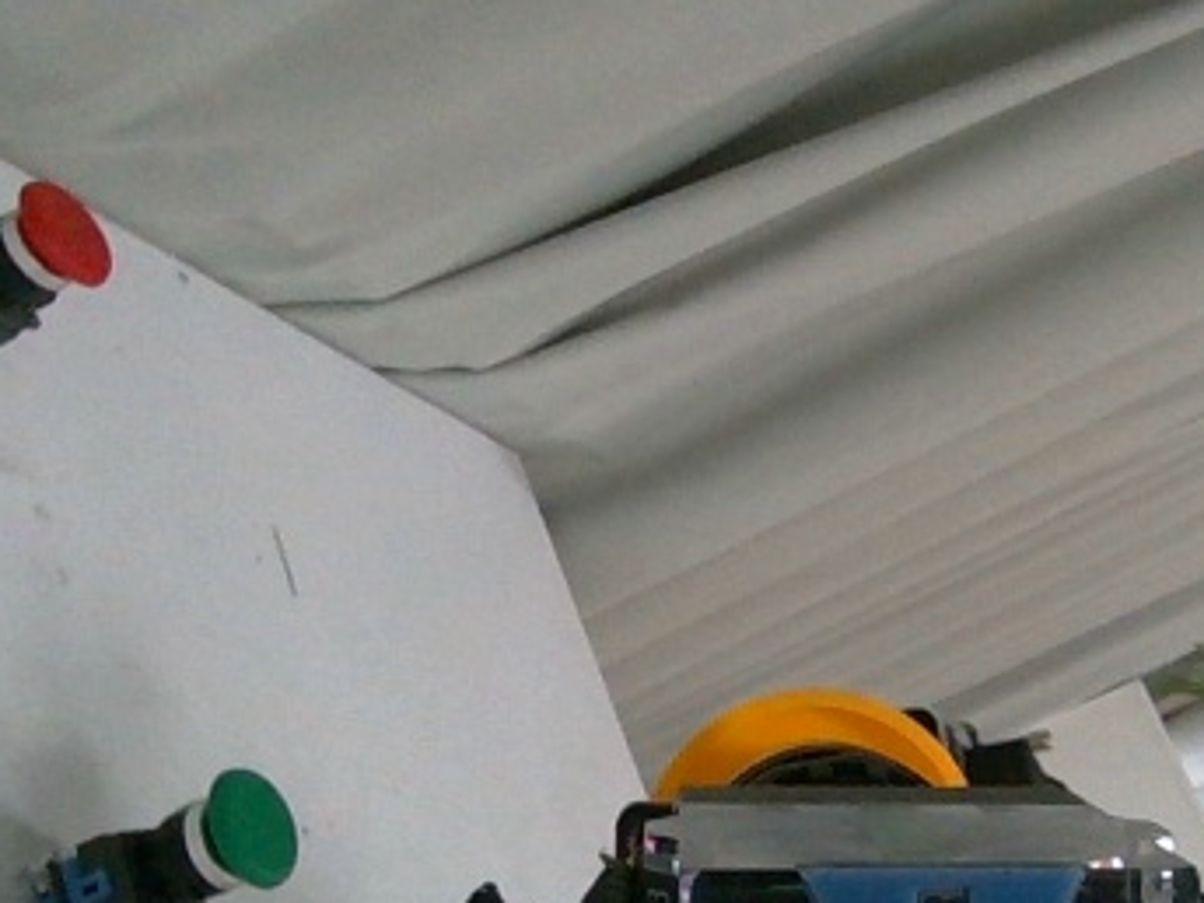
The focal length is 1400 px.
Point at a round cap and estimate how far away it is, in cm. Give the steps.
Location: (246, 817)
Edge pixels: (250, 771), (250, 883)
Size in the image = 883 - 771 = 112 px
Actual size ≈ 3.4 cm
Depth = focal length * actual size / size in the image = 1400 * 3.4 / 112 = 42.5 cm
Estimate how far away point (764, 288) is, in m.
0.854
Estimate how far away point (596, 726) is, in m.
0.985
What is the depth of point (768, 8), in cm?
62.9
